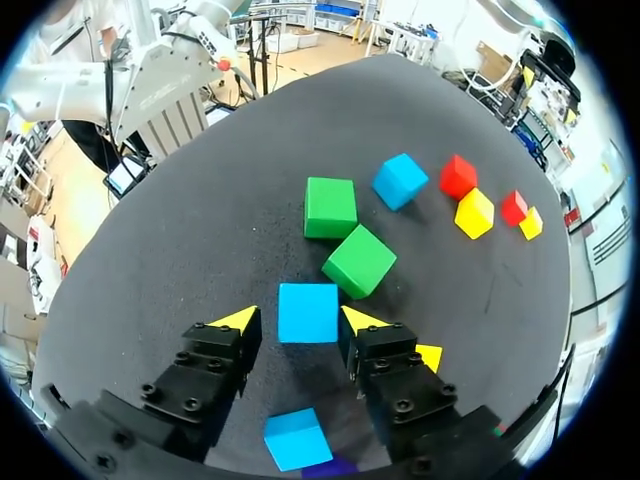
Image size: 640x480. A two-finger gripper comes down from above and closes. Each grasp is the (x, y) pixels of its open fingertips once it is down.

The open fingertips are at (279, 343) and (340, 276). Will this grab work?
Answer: No

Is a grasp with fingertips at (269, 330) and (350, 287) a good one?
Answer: No

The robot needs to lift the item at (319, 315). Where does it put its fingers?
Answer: [[261, 313], [345, 314]]

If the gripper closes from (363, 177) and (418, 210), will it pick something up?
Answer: Yes

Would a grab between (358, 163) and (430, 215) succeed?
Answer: Yes

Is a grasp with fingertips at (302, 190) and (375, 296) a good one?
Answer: Yes

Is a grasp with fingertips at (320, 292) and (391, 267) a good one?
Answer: No

